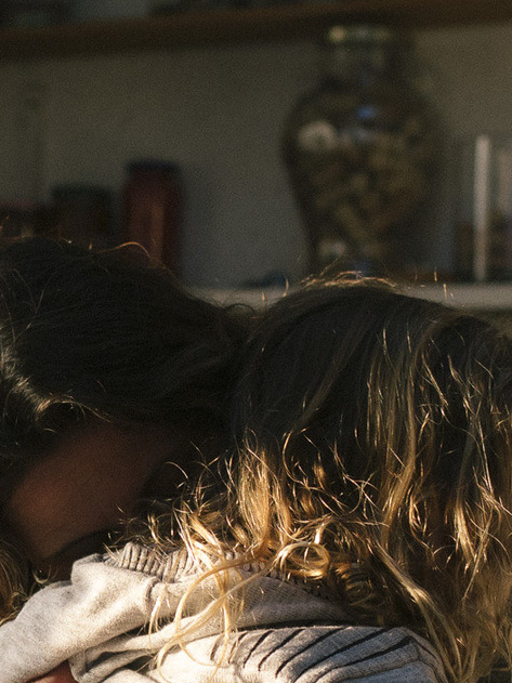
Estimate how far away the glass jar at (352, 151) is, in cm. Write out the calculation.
Edges: (365, 25), (365, 275)
Actual size ≈ 37.3 cm
Size in the image = 275 - 25 = 250 px
Focal length ≈ 1840 px
Depth = focal length · actual size / size in the image = 1840 · 37.3 / 250 = 274.5 cm
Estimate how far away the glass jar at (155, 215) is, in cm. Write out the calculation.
Edges: (160, 161), (155, 264)
Actual size ≈ 17.1 cm
Size in the image = √((160 - 155)² + (264 - 161)²) = 103 px
Depth = focal length · actual size / size in the image = 1840 · 17.1 / 103 = 305.5 cm
